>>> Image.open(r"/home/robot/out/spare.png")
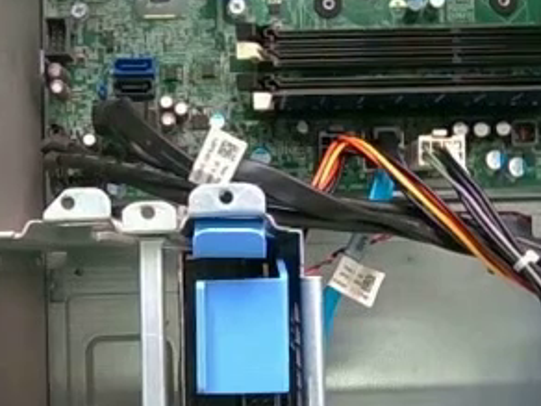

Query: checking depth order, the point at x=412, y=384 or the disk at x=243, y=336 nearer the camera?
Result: It's the disk at x=243, y=336.
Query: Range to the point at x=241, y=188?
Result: Estimated at 168 millimeters.
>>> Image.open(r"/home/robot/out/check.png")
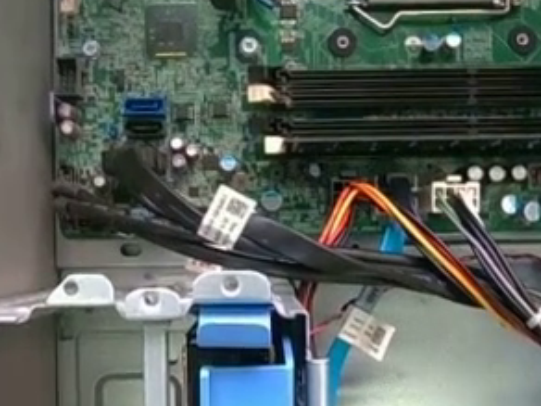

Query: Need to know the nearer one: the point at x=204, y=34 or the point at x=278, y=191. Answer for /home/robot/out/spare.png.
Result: The point at x=278, y=191 sits closer.
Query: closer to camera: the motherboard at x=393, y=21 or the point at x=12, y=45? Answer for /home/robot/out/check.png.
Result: The point at x=12, y=45 is nearer the lens.
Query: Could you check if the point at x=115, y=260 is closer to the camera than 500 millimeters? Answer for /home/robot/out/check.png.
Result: yes
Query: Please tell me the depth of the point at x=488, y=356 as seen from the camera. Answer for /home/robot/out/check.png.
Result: I'd say 322 millimeters.
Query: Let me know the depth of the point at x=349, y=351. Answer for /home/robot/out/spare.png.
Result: I'd estimate 323 millimeters.
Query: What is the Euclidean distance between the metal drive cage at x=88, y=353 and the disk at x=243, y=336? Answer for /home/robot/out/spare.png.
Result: About 169 millimeters, straight-line.
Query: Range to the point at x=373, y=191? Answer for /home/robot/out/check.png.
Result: About 272 millimeters from the camera.
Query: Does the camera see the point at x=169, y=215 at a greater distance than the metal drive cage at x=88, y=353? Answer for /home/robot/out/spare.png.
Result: no
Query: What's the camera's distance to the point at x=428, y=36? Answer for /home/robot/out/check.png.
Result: It's roughly 307 millimeters from the lens.
